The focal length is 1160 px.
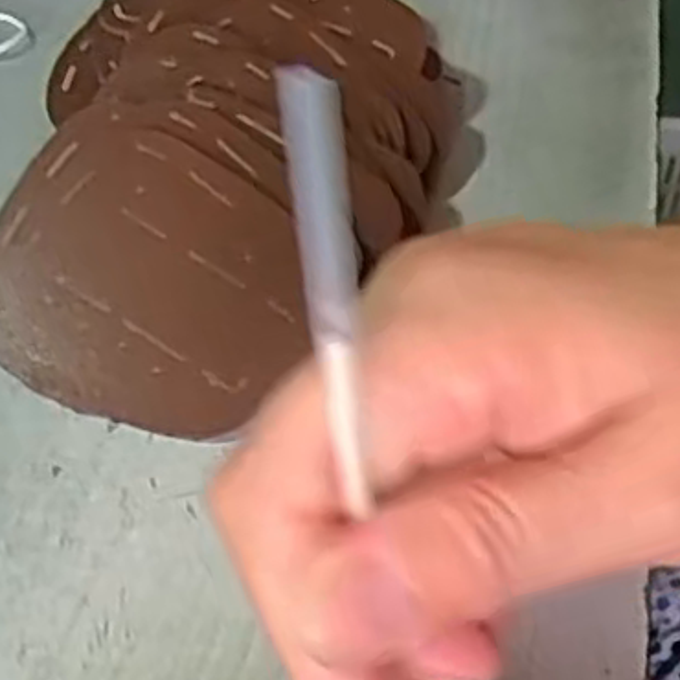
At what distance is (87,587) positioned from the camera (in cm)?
24.1

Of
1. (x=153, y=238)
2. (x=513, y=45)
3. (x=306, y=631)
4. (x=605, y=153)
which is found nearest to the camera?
(x=306, y=631)

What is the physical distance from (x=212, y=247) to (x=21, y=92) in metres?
0.130

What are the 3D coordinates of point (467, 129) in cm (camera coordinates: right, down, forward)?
(3.9, -6.3, 35.9)

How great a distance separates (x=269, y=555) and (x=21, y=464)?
119mm

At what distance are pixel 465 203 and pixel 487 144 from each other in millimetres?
29

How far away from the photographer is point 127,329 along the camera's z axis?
28.3 cm

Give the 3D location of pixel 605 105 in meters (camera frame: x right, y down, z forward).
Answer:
(0.083, -0.073, 0.371)

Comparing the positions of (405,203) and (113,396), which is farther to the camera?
(405,203)

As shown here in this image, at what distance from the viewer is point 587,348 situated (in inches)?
6.65

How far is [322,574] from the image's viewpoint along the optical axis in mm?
163

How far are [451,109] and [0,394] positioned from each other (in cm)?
16.4

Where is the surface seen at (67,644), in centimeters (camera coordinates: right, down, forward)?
(-5.5, 6.1, 23.0)

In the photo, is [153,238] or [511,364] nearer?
[511,364]

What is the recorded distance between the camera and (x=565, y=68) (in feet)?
1.277

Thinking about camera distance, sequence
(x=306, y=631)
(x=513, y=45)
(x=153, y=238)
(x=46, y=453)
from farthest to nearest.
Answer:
1. (x=513, y=45)
2. (x=153, y=238)
3. (x=46, y=453)
4. (x=306, y=631)

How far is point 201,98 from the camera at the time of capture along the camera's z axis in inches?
12.67

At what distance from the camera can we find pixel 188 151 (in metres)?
0.305

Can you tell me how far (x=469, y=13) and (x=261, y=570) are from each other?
29.6cm

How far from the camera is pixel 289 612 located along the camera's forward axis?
0.164 m

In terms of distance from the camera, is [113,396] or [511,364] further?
[113,396]

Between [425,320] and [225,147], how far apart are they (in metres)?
0.151

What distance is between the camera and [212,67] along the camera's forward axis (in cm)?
33.2
